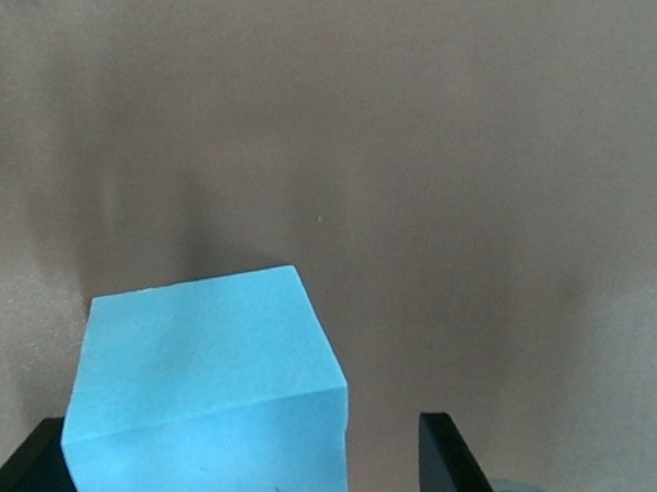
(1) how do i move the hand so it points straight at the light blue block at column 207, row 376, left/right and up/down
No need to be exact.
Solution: Left 1cm, then up 3cm
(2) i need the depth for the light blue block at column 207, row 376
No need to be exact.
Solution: About 12cm
